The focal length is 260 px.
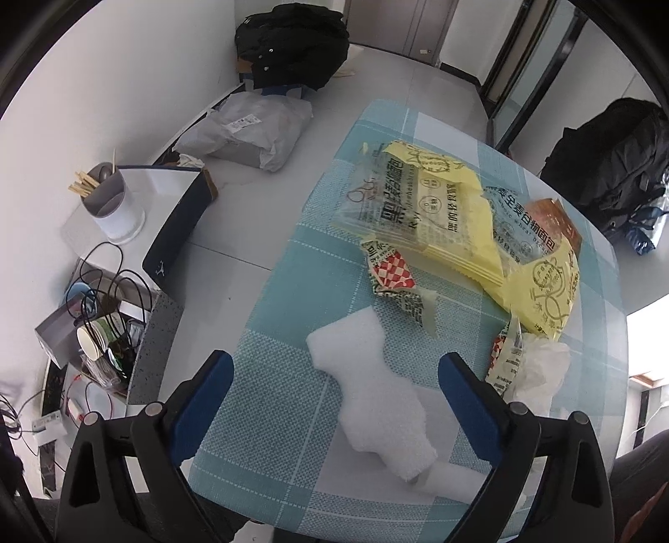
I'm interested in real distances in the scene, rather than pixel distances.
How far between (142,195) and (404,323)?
2.326ft

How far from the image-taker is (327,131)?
32.97 inches

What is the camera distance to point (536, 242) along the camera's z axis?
0.154 meters

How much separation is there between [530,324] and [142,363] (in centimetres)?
59.0

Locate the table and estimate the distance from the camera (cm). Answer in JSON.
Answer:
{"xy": [267, 393], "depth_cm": 12.2}

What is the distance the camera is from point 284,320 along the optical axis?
0.138 metres

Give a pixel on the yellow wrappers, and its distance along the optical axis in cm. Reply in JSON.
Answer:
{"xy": [439, 208], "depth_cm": 13.8}

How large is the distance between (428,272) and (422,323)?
4.2 centimetres

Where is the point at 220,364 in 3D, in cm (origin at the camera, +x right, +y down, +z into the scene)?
(-4.7, 3.3, 9.6)

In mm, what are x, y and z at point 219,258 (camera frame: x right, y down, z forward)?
(-286, -67, 599)

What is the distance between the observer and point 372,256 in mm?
140

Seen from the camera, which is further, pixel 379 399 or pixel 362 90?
pixel 362 90

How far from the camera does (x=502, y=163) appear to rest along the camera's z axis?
22.7 centimetres

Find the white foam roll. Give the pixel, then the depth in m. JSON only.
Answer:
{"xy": [376, 401], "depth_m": 0.111}

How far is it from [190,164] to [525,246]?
695 millimetres

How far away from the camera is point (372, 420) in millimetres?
109

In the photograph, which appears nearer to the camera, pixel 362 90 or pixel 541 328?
pixel 541 328

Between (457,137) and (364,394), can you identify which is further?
(457,137)

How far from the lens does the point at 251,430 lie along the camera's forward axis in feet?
0.373

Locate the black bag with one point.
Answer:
(292, 42)

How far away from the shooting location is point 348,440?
0.111m
